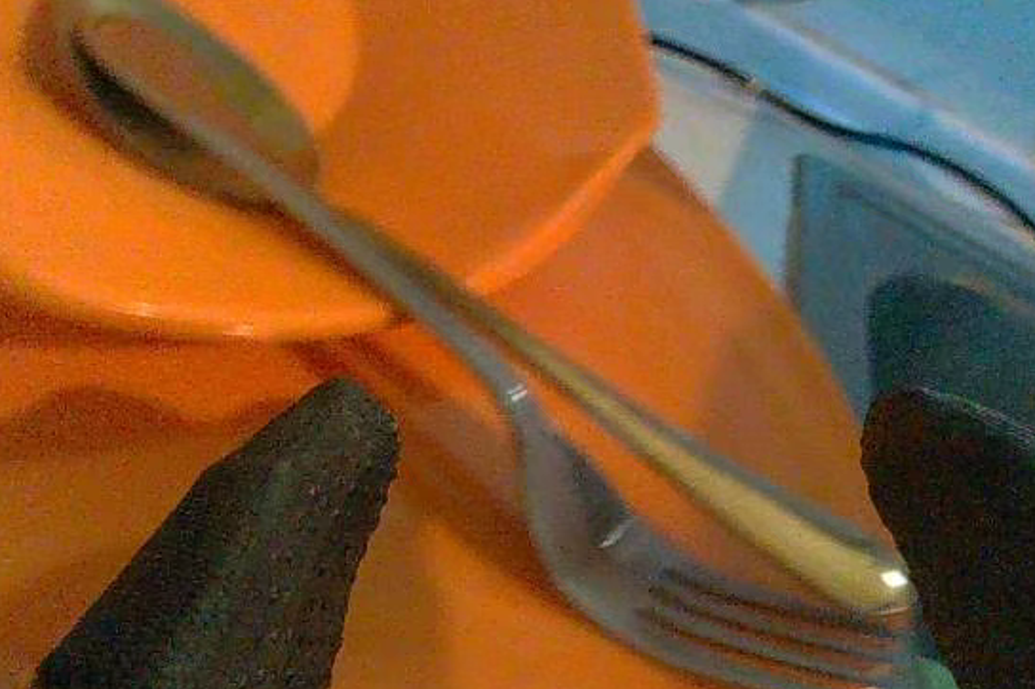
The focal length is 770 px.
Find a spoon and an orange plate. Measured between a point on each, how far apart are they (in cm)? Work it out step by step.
Spoon: pixel (153, 77), depth ≈ 13.4 cm
Orange plate: pixel (408, 63), depth ≈ 19.3 cm
Difference across the image ≈ 4.1 cm
Depth difference = 19.3 - 13.4 = 5.9 cm
Distance = √(difference across the image² + depth difference²) = √(4.1² + 5.9²) = 7.2 cm
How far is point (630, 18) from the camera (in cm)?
19.2
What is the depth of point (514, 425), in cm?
12.1
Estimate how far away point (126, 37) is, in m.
0.139
